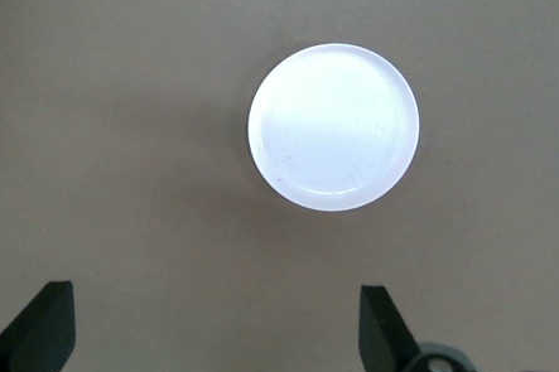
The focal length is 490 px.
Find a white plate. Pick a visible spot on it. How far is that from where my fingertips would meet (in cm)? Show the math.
Where the fingertips would meet: at (222, 296), depth ≈ 16.4 cm
White plate: at (333, 117), depth ≈ 53.7 cm
Forward = object depth - fingertip depth = 53.7 - 16.4 = 37.3 cm
Right of the fingertips ≈ 9.8 cm
Down from the fingertips ≈ -6.1 cm
Total distance = √(forward² + right² + down²) = √(37.3² + 9.8² + (-6.1)²) = 39.0 cm
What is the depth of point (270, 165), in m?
0.54
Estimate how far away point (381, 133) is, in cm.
53.8
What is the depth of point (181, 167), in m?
0.55
